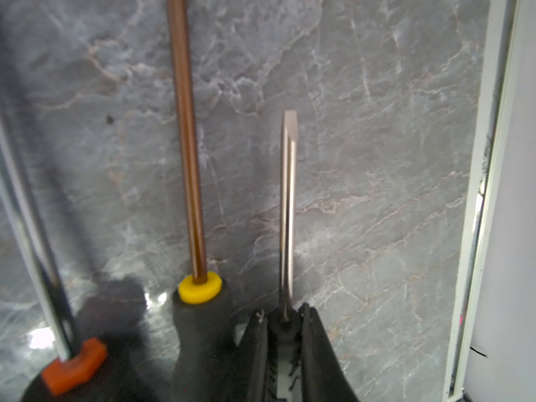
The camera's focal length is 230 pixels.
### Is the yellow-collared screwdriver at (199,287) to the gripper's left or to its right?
Should be left.

